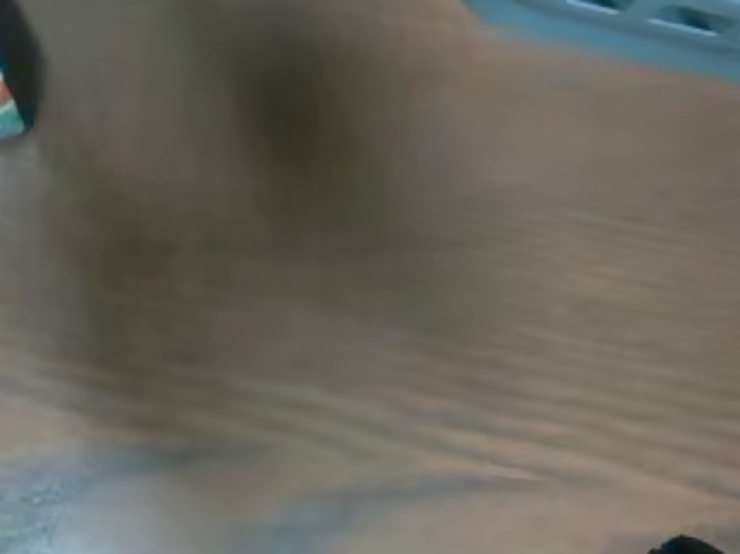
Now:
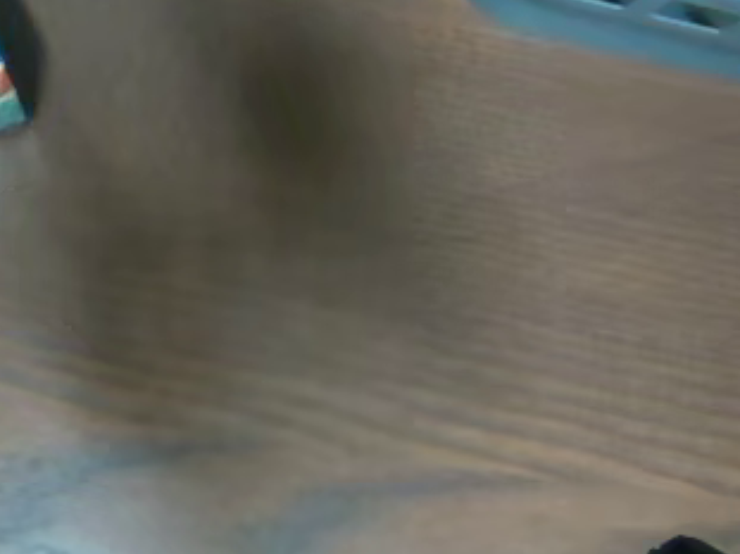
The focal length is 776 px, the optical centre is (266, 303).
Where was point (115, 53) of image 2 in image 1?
[113, 62]
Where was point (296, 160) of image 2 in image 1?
[294, 167]
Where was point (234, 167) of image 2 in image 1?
[232, 175]
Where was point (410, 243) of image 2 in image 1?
[409, 248]
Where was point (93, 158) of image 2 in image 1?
[92, 167]
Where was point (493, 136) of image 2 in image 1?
[491, 141]
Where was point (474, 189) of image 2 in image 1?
[472, 193]
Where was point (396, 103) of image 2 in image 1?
[393, 109]
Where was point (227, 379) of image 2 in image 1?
[227, 386]
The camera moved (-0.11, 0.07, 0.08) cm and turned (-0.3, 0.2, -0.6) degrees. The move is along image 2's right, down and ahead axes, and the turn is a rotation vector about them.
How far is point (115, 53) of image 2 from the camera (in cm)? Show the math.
Same point in image 1: (113, 62)
Lens distortion: small
Without the rotation = (113, 62) rotated by (0.3, -0.2, 0.6) degrees = (112, 56)
Disparity in x = 112 − 115 = -3 px, too small to triangulate
Depth ≈ 28.9 cm
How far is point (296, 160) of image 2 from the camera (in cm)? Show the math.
Same point in image 1: (294, 167)
Lens distortion: small
Without the rotation = (294, 167) rotated by (0.3, -0.2, 0.6) degrees = (293, 163)
Disparity in x = 293 − 296 = -3 px, too small to triangulate
Depth ≈ 29.0 cm
